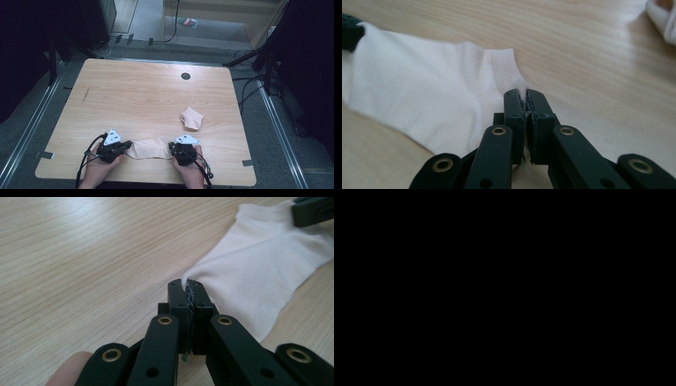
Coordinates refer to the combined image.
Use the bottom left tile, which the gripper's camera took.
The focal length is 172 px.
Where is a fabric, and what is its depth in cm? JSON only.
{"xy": [255, 264], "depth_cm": 12.8}
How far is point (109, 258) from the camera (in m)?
0.132
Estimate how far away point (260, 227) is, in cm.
16.5
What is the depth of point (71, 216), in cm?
14.8
